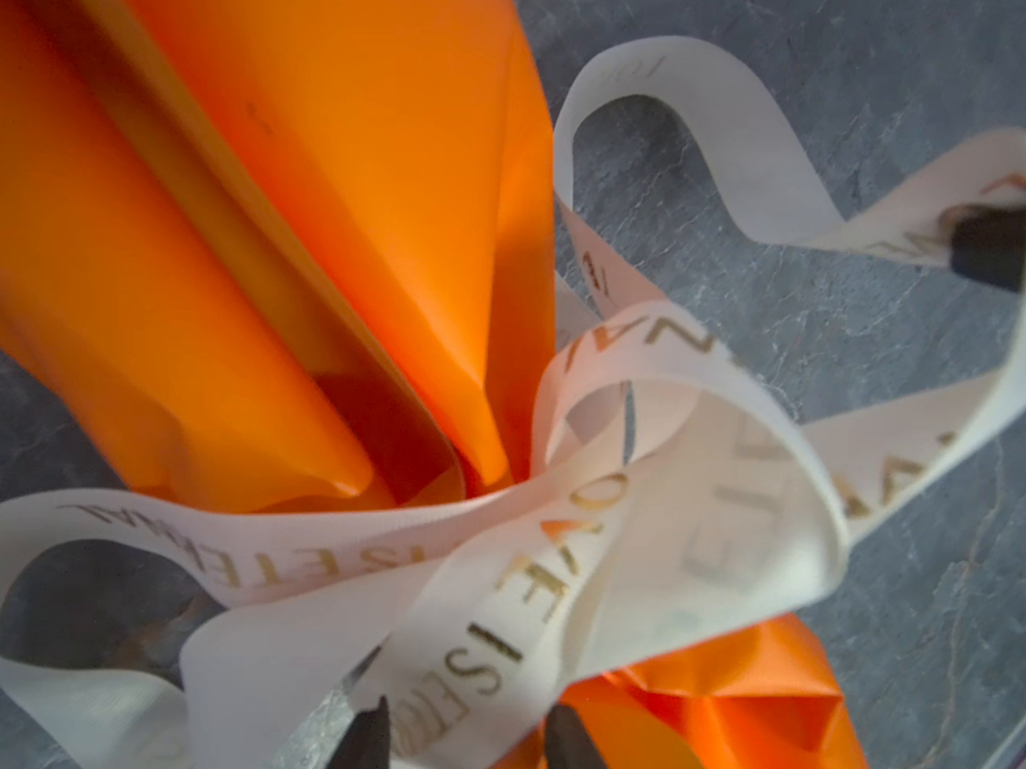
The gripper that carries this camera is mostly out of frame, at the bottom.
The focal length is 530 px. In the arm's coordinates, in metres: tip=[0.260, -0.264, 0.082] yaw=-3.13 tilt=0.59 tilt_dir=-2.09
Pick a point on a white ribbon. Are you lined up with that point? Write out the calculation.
White ribbon: at (522, 590)
Going straight down, the gripper lands at: (450, 747)
Offset right in the image ≈ 0.003 m
Offset up in the image ≈ 0.030 m
Image right, in the arm's axes = (cos(yaw), sin(yaw)) = (cos(-3.13), sin(-3.13)) = (-1.000, -0.012)
Image up, in the arm's axes = (-sin(yaw), cos(yaw)) = (0.012, -1.000)
Move = offset right · image right + offset up · image up = 0.003 · (-1.000, -0.012) + 0.030 · (0.012, -1.000) = (-0.003, -0.030) m
Goal = tip + move = (0.260, -0.264) + (-0.003, -0.030) = (0.257, -0.294) m
Length of the move = √((-0.003)² + (-0.030)²) = 0.030 m
Lined up (within 0.02 m)? 0.030 ≥ 0.02, so no
